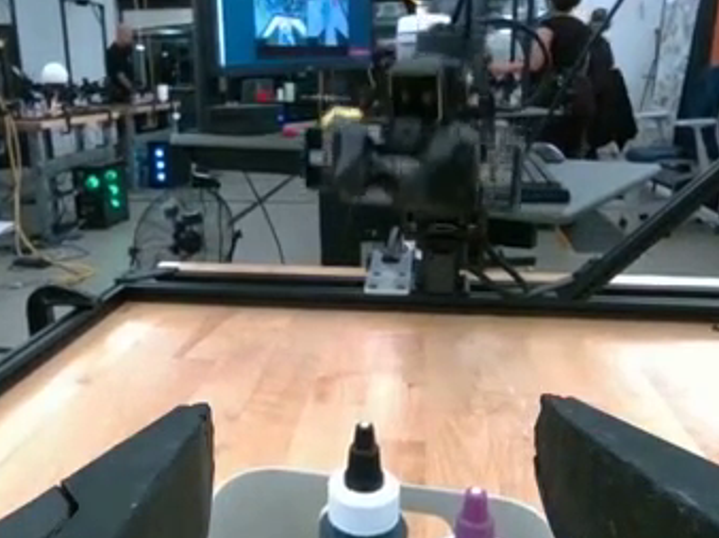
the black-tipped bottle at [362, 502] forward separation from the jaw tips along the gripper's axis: 102 mm.
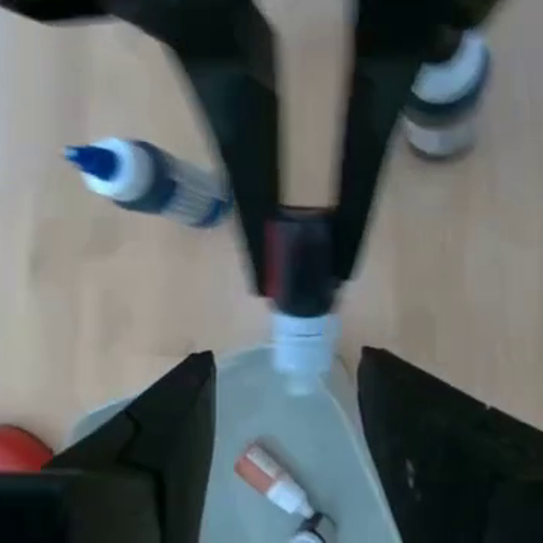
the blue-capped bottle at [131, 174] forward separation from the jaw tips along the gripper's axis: 123 mm.
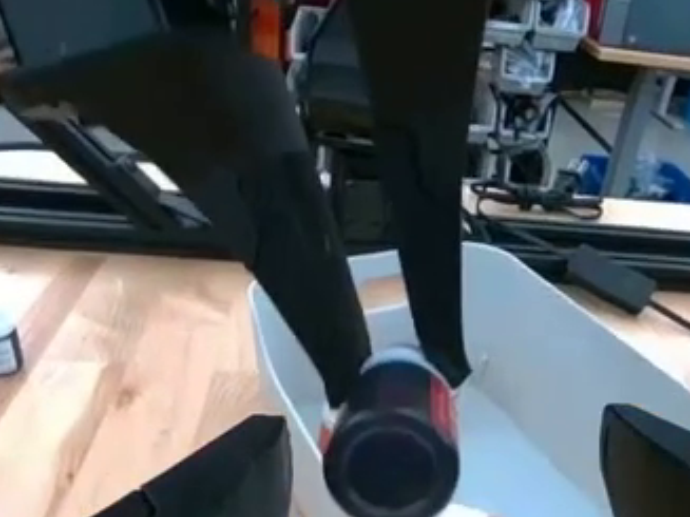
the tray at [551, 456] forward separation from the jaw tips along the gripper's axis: 191 mm.
